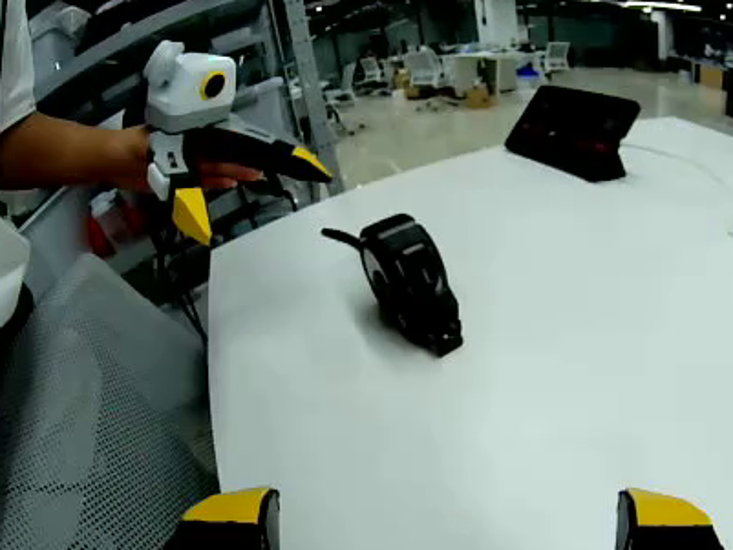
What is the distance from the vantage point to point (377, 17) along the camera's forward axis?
197.89 inches

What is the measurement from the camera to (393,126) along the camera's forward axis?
382.8cm

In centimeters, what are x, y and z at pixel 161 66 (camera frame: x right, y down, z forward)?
(-18.6, -17.8, 26.7)

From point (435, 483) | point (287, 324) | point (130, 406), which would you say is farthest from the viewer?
point (287, 324)

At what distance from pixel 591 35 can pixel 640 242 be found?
20.080 ft

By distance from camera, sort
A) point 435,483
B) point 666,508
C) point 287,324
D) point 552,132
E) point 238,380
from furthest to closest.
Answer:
point 552,132
point 287,324
point 238,380
point 435,483
point 666,508

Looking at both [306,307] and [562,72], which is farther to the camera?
[562,72]

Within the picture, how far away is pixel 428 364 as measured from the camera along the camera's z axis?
27.7 centimetres

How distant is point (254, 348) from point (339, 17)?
6153mm

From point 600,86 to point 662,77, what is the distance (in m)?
1.619

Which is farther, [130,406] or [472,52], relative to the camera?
[472,52]

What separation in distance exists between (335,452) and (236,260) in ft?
1.148

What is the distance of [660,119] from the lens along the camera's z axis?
0.698 meters

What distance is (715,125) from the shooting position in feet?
7.647

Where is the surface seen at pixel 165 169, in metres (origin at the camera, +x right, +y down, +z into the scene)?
(-0.166, -0.086, 0.276)

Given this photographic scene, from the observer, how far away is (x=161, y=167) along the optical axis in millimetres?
276

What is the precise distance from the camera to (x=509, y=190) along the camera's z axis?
0.484 meters

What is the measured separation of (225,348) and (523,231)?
13.08 inches

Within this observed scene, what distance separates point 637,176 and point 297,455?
563 millimetres

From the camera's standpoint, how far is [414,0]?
4.834 meters

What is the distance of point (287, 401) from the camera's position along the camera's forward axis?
0.929 feet

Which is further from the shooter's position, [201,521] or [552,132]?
[552,132]

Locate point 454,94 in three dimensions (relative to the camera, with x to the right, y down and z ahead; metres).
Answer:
(0.953, -2.185, 4.199)
